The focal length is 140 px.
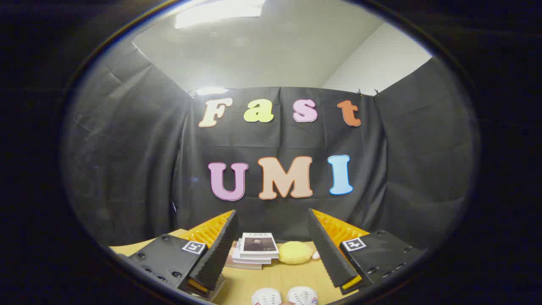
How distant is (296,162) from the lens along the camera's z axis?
3.207ft

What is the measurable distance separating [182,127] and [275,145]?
0.952 metres

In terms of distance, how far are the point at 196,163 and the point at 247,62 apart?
2106 millimetres

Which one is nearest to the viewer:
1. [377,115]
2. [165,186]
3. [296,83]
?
[165,186]

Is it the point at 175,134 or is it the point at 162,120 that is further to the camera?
the point at 175,134

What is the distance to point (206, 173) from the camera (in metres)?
1.010

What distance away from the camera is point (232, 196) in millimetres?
949

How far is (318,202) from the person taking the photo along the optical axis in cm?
88.9

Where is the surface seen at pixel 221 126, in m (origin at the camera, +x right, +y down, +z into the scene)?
(-0.461, -0.310, 1.120)

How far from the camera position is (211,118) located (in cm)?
115.2

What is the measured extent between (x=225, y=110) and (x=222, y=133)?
27.4 cm

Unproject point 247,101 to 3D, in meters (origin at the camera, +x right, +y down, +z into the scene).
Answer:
(-0.250, -0.604, 1.182)

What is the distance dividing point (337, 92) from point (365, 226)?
4.643 ft

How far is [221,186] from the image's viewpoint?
973 millimetres

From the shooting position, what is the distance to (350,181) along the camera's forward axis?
35.71 inches

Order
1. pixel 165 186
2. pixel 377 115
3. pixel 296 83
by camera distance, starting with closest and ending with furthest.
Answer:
pixel 165 186 < pixel 377 115 < pixel 296 83

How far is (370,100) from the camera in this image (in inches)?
42.17

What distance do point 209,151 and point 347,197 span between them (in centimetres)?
115.7

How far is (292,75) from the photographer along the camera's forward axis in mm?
2277

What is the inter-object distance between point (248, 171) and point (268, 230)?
51.4 cm

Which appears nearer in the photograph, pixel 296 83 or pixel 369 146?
pixel 369 146

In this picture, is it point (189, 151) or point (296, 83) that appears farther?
point (296, 83)

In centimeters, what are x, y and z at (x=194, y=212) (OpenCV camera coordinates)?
(-63.7, 50.0, 90.0)
